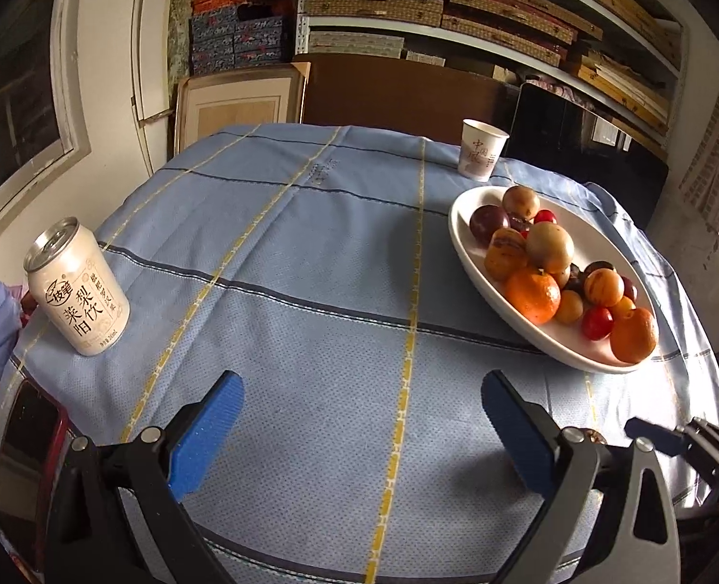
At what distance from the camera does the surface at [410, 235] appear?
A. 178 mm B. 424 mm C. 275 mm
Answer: C
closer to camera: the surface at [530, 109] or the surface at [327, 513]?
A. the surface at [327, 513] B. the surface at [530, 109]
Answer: A
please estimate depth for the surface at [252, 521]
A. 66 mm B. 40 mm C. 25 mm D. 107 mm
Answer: D
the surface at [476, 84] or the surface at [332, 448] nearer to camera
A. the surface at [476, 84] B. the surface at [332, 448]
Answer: B
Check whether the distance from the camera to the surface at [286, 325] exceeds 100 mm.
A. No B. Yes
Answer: B
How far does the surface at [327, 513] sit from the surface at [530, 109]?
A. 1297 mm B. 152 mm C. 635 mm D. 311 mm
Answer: A
